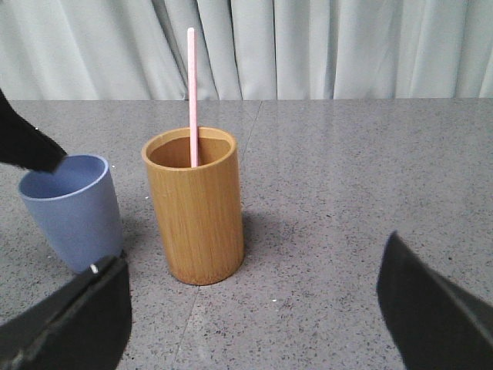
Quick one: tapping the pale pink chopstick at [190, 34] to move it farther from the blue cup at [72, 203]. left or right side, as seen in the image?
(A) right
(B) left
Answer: (B) left
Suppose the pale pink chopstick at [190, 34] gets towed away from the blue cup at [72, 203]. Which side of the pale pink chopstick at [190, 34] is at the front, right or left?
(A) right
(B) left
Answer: (A) right
